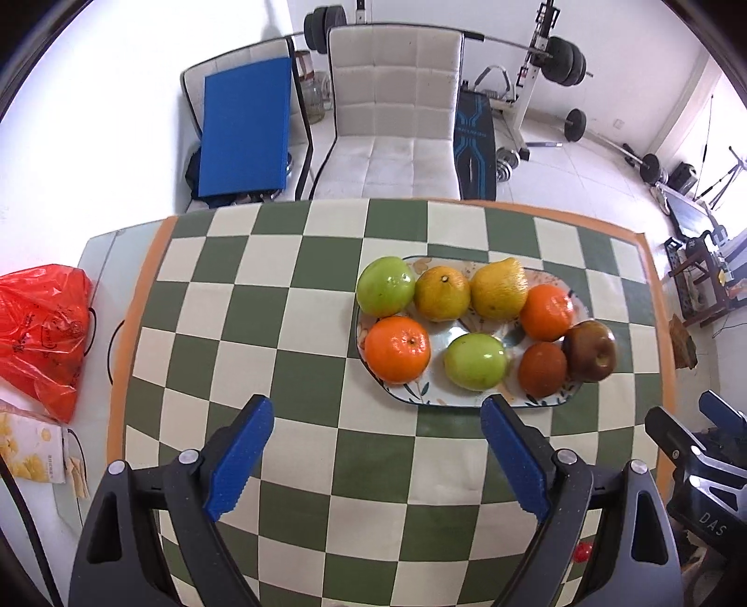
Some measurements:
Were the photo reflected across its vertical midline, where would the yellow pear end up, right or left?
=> left
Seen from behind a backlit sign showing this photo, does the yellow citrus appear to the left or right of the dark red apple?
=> right
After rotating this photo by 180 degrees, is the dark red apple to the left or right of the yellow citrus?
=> left
